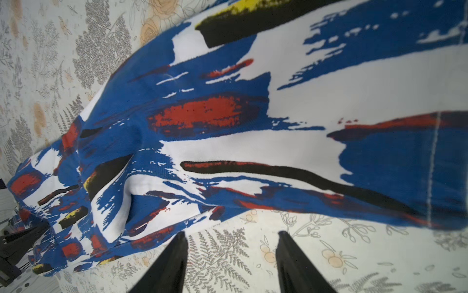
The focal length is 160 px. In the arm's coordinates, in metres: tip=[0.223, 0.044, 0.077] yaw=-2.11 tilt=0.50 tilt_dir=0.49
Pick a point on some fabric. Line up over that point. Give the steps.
Fabric: at (314, 119)
Spot straight below the gripper: (263, 188)
Gap right in the picture ≈ 0.037 m
Gap up in the picture ≈ 0.063 m
Picture right, in the arm's axes = (cos(yaw), sin(yaw)) = (cos(-2.11), sin(-2.11)) = (-0.513, -0.858)
Picture up, in the arm's axes = (-sin(yaw), cos(yaw)) = (0.858, -0.513)
Move = gap right × picture right + gap up × picture up = 0.037 × (-0.513, -0.858) + 0.063 × (0.858, -0.513) = (0.035, -0.064) m
Goal = tip + move = (0.223, 0.044) + (0.035, -0.064) = (0.258, -0.020) m
Length of the move = √(0.035² + (-0.064)²) = 0.073 m
Already lined up (within 0.02 m)? 0.073 ≥ 0.02, so no
